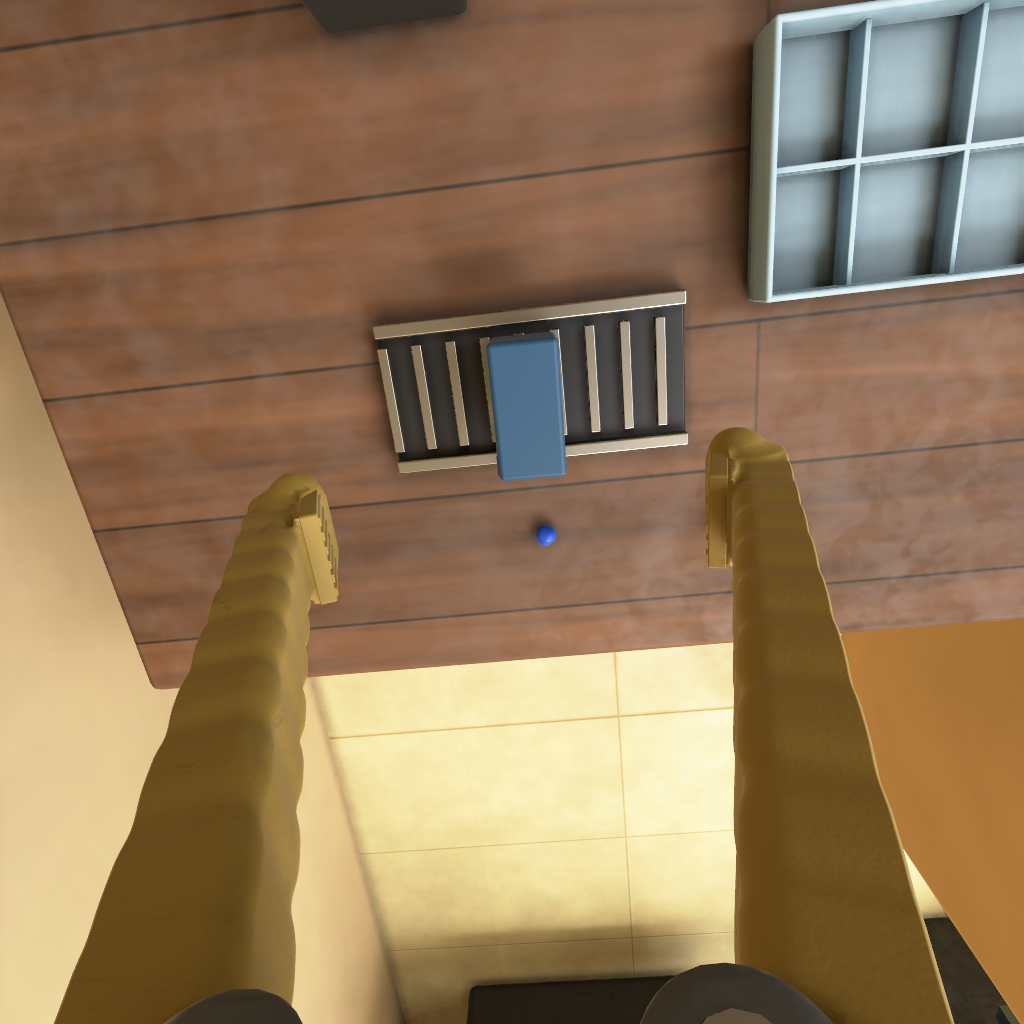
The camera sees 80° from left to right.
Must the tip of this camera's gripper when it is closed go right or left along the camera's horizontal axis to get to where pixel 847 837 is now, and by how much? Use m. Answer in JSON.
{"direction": "right", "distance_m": 0.037}

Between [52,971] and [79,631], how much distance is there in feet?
1.37

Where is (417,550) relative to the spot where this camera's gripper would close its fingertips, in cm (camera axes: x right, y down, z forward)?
(-8.8, 4.0, 31.9)

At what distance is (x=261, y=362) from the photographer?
1.628 feet

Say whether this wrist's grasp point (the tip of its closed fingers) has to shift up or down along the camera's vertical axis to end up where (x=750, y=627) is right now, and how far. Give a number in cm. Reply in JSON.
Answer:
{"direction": "down", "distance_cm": 2.6}

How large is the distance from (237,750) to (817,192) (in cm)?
50.9

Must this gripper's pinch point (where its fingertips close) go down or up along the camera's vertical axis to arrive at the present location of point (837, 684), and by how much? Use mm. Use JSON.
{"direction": "down", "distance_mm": 32}

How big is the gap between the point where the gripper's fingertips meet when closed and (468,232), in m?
0.31

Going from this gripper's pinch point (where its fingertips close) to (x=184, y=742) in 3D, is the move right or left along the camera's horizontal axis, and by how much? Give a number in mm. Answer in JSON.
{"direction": "left", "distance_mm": 55}

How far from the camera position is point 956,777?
111.2 centimetres

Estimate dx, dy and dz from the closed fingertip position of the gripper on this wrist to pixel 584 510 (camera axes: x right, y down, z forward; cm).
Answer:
(6.3, 0.3, 30.2)

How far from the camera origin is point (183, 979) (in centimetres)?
6.3

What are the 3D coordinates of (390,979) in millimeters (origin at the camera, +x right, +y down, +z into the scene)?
(-405, 1559, 2018)

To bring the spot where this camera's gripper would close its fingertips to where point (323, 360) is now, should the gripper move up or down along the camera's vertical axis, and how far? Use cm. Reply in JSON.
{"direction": "up", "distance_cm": 11.9}

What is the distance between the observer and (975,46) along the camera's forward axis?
1.282 ft

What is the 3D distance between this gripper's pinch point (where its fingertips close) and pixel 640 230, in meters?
0.32

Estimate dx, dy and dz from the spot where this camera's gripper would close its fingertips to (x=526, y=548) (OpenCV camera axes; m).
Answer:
(0.012, 0.038, 0.316)

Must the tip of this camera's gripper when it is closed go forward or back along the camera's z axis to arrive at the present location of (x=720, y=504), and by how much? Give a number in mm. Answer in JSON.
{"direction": "back", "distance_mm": 44}

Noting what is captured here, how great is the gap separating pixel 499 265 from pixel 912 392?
350mm

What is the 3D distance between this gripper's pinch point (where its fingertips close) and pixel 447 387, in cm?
27.8
